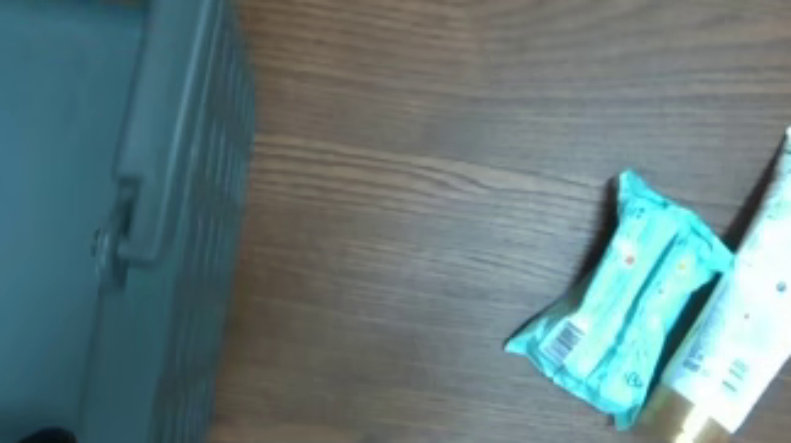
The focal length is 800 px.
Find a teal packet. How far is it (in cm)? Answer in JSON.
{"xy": [591, 341], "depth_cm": 44.3}
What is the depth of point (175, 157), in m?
0.194
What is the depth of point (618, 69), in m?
0.494
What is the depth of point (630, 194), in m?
0.454
